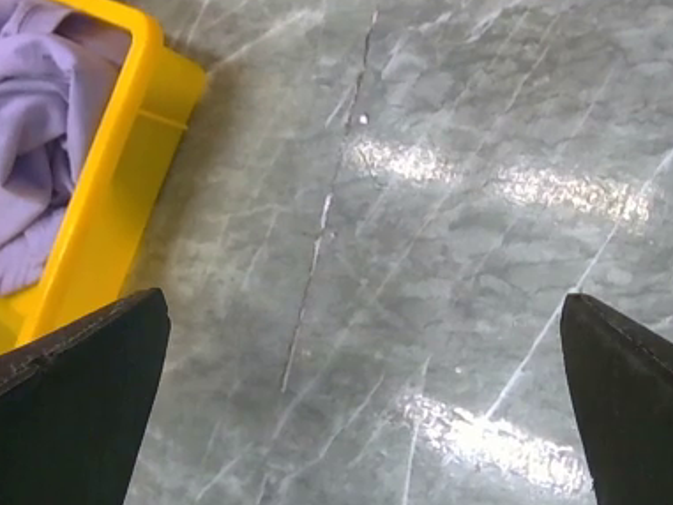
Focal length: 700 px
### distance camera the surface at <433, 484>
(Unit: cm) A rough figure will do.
Around 32 centimeters.

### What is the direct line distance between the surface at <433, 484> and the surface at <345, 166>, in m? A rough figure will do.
Around 0.16 meters, point to point.

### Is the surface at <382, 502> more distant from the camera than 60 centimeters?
no

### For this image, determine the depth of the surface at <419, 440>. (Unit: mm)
Somewhere near 325 millimeters.

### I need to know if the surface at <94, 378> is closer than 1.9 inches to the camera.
no

